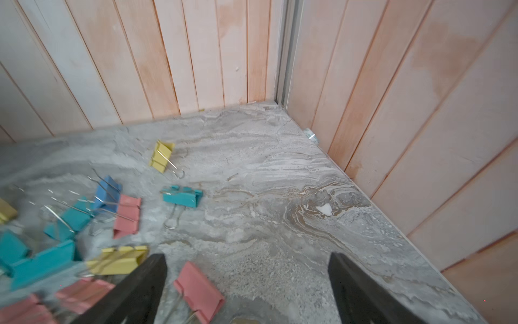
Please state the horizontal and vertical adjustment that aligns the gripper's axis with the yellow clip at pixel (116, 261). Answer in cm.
left: 14.0 cm, down: 8.6 cm

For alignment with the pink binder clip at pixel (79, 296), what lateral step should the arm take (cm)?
left: 16.4 cm

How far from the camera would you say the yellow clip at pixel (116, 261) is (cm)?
approx. 19.0 cm

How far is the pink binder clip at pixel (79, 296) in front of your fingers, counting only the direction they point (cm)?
approx. 3.8 cm

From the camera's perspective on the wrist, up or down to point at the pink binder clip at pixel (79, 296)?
down

